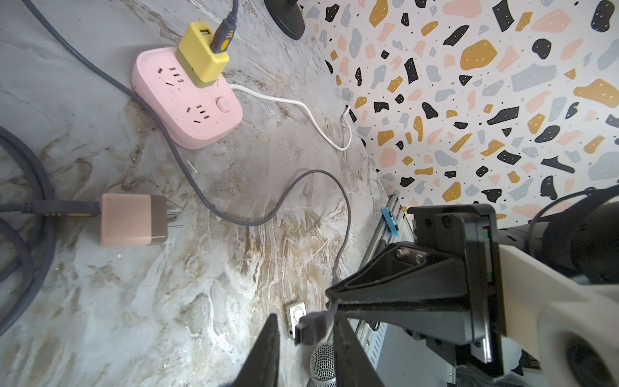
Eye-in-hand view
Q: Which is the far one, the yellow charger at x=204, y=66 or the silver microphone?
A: silver microphone
